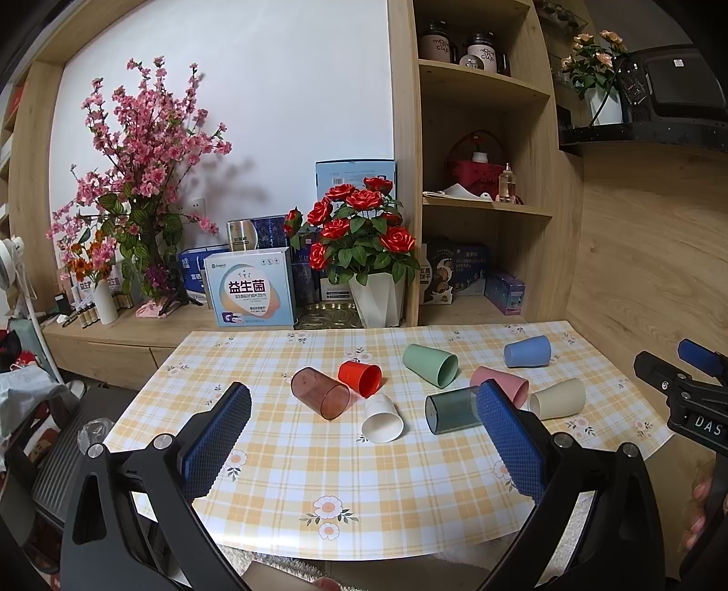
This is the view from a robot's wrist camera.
direction to move the red cup near (x=361, y=376) to reach the blue cup near (x=528, y=351), left or right: right
In the frame, the green cup near (x=430, y=364) relative to the cream cup near (x=558, y=398) is on the left.
Measured against the white cup near (x=382, y=418), the cream cup near (x=558, y=398) falls to the right in the image.
From the green cup near (x=430, y=364), the spot where the smoky grey-blue cup near (x=451, y=410) is lies, in the camera's frame, 0.8cm right, 5.0cm down and 12.0cm back.
